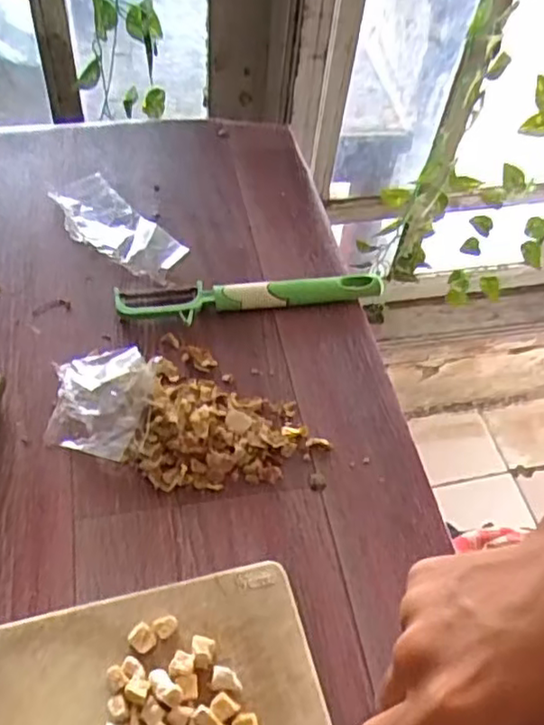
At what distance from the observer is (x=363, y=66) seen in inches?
41.29

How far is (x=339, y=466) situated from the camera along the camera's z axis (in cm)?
36.6

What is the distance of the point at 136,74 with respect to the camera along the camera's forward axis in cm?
65.4

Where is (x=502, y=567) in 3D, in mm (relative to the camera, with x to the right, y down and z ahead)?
(94, 84, 271)

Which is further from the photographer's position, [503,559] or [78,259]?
[78,259]

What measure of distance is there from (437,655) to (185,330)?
0.767 feet

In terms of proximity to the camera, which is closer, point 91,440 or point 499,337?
point 91,440

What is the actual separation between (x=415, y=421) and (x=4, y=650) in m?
1.08

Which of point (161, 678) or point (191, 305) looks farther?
point (191, 305)

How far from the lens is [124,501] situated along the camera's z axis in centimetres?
34.2

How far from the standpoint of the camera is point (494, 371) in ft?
4.04

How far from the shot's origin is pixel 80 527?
0.33 meters

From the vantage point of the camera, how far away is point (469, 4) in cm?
80.0

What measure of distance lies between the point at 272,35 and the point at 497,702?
59.5 cm

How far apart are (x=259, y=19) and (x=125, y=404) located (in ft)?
1.47

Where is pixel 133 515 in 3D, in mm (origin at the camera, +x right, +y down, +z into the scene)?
(-72, 79, 338)

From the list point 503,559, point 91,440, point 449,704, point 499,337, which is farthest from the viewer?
point 499,337

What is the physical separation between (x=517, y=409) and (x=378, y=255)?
1.793ft

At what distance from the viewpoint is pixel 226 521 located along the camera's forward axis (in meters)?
0.34

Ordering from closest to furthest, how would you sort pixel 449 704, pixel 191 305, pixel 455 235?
pixel 449 704, pixel 191 305, pixel 455 235

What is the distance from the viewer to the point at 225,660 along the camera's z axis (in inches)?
11.50

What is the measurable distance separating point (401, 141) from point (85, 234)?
632mm

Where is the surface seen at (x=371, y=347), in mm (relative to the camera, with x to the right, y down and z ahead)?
(63, -9, 419)
